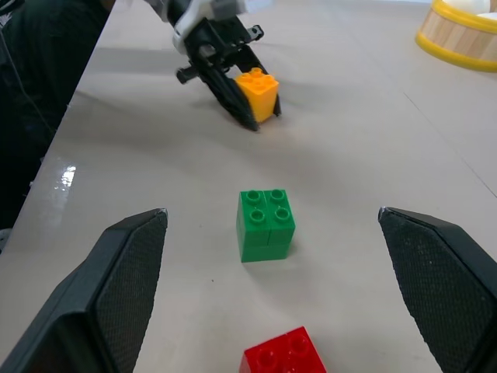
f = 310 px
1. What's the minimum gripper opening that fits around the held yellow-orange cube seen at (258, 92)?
About 3.2 centimeters, judging by the image.
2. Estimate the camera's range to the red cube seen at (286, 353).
Close to 12.1 centimeters.
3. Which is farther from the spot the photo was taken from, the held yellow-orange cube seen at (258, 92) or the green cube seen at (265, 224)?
I'd go with the held yellow-orange cube.
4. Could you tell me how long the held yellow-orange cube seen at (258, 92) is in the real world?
My estimate is 4.5 centimeters.
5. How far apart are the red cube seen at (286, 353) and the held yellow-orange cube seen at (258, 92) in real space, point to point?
That's roughly 21.1 centimeters.
